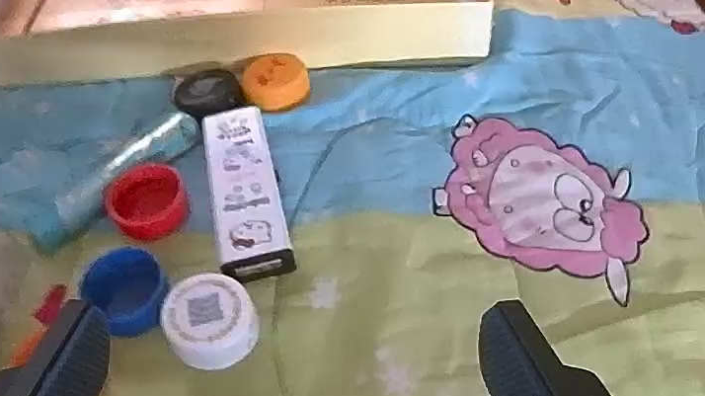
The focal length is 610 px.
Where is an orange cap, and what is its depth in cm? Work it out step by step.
Position in the image: (274, 79)
Edge pixels: (243, 86), (308, 77)
Size in pixels = √((308 - 243)² + (86 - 77)²) = 66 px
Real size ≈ 2.8 cm
Distance = focal length · real size / size in pixels = 610 · 2.8 / 66 = 25.9 cm
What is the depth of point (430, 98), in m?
0.255
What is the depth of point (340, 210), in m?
0.221
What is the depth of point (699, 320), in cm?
16.7
